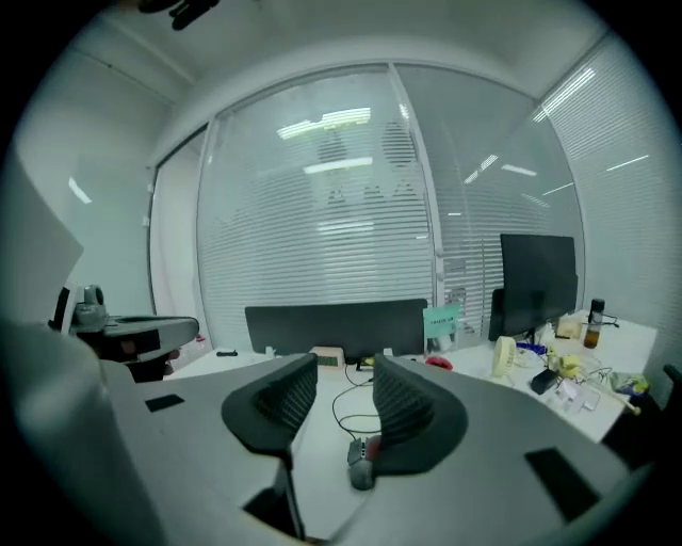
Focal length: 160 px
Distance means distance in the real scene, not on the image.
[request] What is the Euclidean distance between pixel <483, 358> and pixel <434, 189>?
[reply] The distance is about 73.4 cm.
[request] If I drew a straight line from pixel <292, 241> to pixel <277, 160>, how long would it be?
[reply] Approximately 46.8 cm.
[request] distance camera pixel <292, 241>
[reply] Its depth is about 73.2 cm.
